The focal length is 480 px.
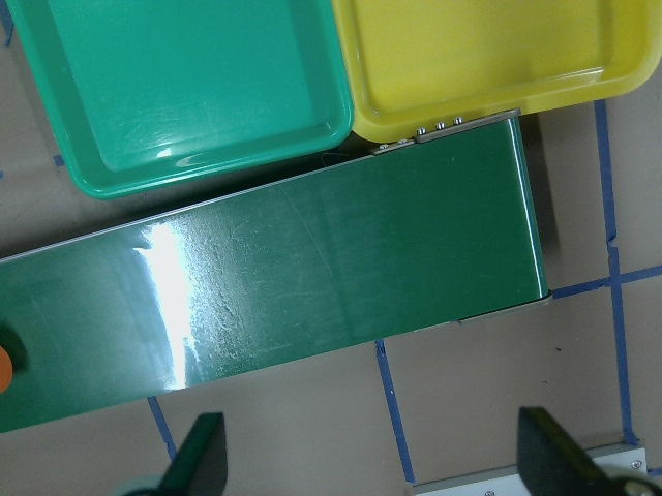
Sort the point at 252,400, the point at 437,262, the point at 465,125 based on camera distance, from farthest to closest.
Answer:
1. the point at 252,400
2. the point at 437,262
3. the point at 465,125

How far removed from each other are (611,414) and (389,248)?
0.330 m

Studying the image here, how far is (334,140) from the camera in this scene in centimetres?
40.0

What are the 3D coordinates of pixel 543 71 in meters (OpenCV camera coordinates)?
(0.181, -0.152, 0.414)

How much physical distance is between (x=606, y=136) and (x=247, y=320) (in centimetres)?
35.6

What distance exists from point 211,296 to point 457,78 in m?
0.281

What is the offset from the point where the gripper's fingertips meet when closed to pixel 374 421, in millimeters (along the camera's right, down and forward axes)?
(32, 126, 350)

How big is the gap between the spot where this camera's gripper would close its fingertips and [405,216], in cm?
24.0

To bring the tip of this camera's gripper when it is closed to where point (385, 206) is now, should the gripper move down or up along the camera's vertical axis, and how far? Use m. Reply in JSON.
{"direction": "up", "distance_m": 0.091}

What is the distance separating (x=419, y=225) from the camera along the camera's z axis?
383 mm

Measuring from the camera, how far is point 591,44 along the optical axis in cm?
40.7

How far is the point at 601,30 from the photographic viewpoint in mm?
404

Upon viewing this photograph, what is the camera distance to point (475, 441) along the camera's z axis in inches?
20.34

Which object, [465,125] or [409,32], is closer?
[465,125]

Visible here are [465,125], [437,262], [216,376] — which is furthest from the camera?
[216,376]

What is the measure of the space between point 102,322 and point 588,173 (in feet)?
1.468

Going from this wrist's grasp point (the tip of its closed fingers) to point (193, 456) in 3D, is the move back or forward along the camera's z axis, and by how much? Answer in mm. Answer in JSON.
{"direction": "back", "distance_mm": 41}

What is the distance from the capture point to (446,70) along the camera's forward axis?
415 mm

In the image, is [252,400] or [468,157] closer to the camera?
[468,157]

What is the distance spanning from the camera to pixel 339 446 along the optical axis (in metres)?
0.519

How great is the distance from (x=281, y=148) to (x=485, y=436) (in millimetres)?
370

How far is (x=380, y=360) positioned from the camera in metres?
0.490

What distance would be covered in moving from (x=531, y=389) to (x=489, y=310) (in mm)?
158

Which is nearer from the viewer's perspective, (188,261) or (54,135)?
(188,261)

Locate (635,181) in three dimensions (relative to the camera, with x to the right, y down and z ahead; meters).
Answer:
(0.278, -0.061, 0.440)

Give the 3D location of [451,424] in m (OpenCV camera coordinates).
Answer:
(0.126, 0.187, 0.511)

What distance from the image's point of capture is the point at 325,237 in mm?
385
